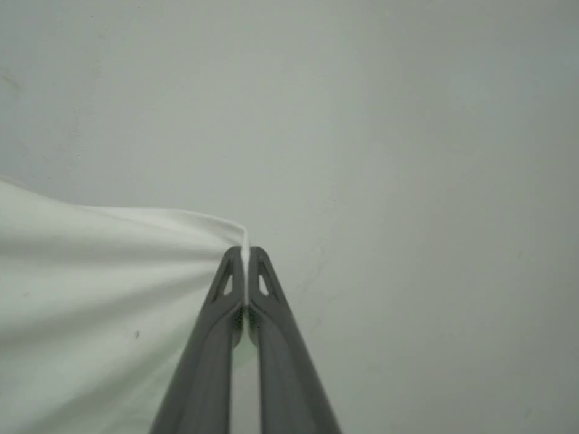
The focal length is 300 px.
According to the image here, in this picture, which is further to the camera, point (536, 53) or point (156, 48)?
point (536, 53)

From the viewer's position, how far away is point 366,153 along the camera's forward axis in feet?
1.130

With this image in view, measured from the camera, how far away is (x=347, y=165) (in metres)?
0.340

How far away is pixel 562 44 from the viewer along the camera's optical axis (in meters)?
0.389

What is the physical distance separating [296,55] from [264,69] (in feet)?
0.128

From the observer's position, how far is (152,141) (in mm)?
291

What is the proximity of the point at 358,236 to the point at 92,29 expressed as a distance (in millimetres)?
339

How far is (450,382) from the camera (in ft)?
1.232

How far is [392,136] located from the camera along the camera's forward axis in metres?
0.350

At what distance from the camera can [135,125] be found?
28.8cm

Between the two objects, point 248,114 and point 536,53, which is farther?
point 536,53

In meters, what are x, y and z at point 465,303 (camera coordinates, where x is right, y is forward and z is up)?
(0.210, 0.380, -0.104)

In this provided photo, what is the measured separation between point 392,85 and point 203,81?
0.203 meters

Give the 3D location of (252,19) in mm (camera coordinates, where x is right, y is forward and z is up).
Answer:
(-38, 319, 202)

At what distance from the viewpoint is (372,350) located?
1.172ft

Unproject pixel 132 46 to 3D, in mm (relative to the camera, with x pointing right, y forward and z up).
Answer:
(-151, 283, 165)

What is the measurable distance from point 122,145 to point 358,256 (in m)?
0.274

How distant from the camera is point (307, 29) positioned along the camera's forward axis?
1.088 feet

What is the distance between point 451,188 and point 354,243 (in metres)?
0.127

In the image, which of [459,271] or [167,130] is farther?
[459,271]

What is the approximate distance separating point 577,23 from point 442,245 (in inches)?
12.27
